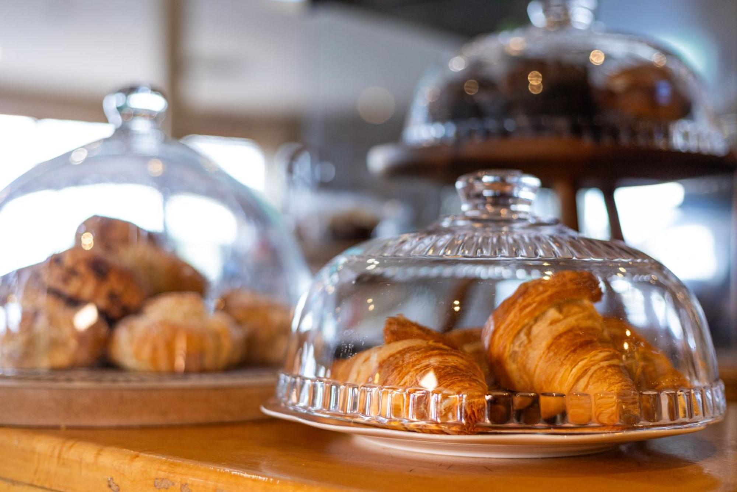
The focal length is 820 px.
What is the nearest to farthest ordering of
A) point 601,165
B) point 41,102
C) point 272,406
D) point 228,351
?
point 272,406 < point 228,351 < point 601,165 < point 41,102

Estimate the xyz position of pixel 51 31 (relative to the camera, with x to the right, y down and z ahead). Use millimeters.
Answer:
(-1678, -1132, 4324)

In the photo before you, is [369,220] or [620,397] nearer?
[620,397]

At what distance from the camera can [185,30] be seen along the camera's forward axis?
190 inches

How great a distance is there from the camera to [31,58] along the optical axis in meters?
4.34

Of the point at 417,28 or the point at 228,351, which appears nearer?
the point at 228,351

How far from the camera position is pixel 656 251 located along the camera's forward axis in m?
2.51

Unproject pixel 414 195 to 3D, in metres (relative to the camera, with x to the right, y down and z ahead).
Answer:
(0.25, -0.27, 4.42)

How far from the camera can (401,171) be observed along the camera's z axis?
1060mm

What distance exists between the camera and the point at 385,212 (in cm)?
302

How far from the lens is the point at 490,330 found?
0.50m

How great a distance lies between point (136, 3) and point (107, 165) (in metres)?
4.03

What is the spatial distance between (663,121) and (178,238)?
580mm

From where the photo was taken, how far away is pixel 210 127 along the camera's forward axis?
498 centimetres

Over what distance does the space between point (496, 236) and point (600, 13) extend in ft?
9.23

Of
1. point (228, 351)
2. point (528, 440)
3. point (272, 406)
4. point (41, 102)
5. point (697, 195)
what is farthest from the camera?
point (41, 102)

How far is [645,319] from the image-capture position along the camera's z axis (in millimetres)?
519

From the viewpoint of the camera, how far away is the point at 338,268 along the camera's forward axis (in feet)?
2.02

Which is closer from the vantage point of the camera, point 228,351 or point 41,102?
point 228,351

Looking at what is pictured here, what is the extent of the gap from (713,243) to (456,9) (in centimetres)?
211

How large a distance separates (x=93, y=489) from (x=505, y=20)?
3.65 metres

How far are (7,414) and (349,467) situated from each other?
0.29 m

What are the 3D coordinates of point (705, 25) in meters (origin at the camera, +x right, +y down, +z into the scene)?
(1.13, -0.74, 2.75)
